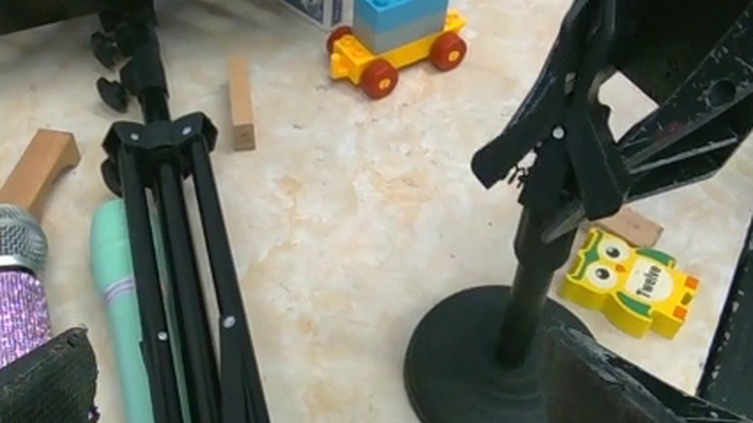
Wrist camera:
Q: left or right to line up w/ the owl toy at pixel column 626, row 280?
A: Right.
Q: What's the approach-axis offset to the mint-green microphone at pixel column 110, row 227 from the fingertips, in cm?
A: 20.9 cm.
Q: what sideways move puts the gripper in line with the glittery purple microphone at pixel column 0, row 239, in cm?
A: Left 17.8 cm.
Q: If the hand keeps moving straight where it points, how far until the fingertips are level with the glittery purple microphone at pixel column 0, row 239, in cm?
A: 19.8 cm.
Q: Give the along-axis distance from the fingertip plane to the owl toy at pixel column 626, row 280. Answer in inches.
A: 7.6 in.
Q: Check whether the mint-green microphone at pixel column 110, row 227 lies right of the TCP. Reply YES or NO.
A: NO.
